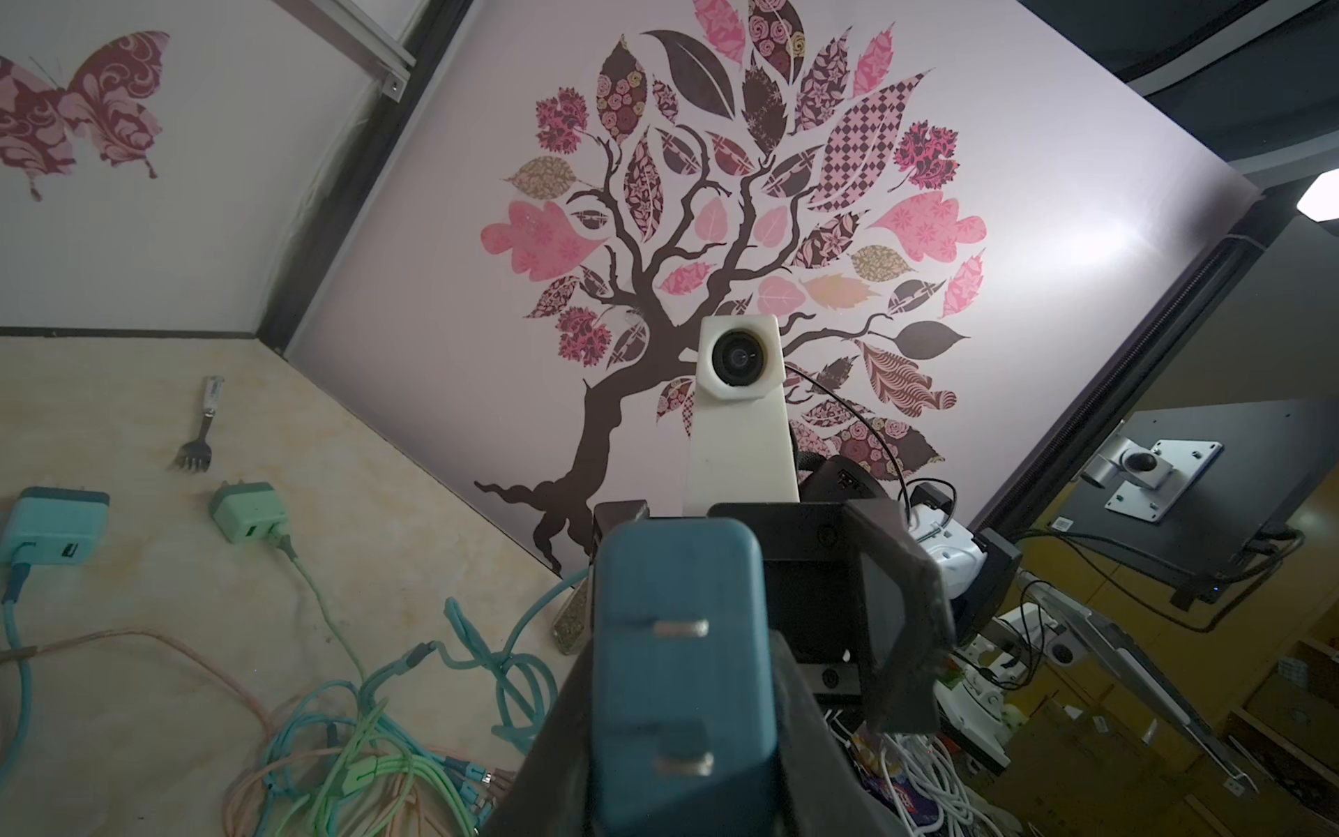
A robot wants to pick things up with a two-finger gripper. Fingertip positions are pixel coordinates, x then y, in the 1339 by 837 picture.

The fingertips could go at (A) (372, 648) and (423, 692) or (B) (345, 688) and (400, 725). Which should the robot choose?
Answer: A

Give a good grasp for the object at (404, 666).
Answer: [[386, 644], [429, 685]]

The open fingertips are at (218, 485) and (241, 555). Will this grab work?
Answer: Yes

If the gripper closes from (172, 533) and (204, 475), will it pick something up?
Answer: No

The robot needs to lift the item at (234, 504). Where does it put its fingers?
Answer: [[186, 522], [306, 518]]

